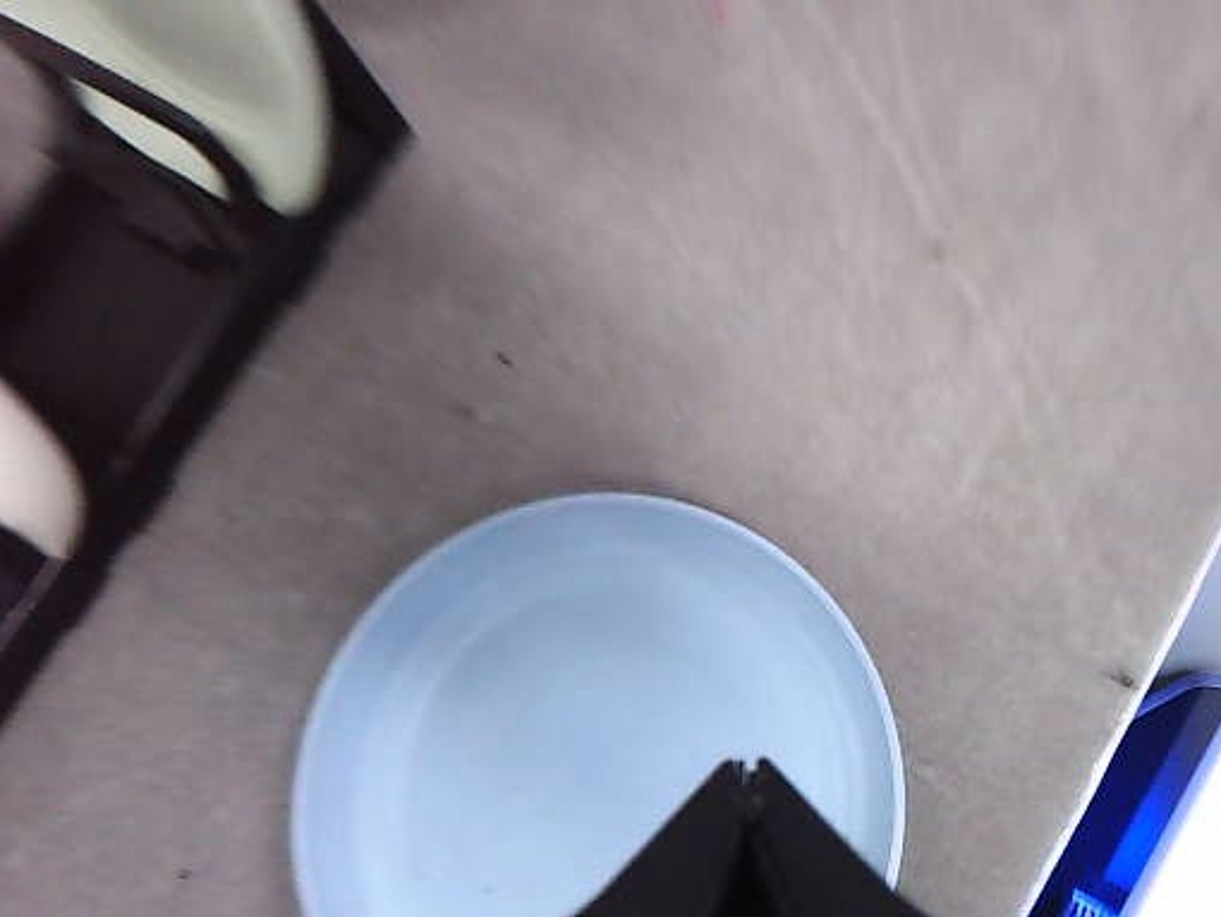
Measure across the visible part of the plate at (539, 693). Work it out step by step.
Physical size ≈ 19.7 cm
Opposite edges: (294, 809), (866, 650)
Size in pixels = √((866 - 294)² + (809 - 650)²) = 594 px
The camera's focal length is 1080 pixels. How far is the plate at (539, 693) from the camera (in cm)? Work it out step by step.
Distance = focal length · physical size / size in pixels = 1080 · 19.7 / 594 = 35.8 cm
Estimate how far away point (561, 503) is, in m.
0.371
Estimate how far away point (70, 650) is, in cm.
41.0
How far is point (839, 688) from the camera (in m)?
0.357
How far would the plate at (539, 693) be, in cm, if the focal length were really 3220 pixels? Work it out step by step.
Distance = focal length · physical size / size in pixels = 3220 · 19.7 / 594 = 106.8 cm
